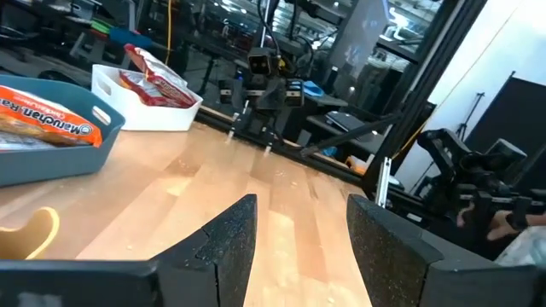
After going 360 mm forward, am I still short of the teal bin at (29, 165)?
no
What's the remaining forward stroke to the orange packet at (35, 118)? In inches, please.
7.5 in
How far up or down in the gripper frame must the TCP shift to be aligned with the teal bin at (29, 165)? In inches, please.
down by 2.2 in
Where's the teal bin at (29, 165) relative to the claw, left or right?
left
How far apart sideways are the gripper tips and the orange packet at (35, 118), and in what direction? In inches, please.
left by 10.5 in
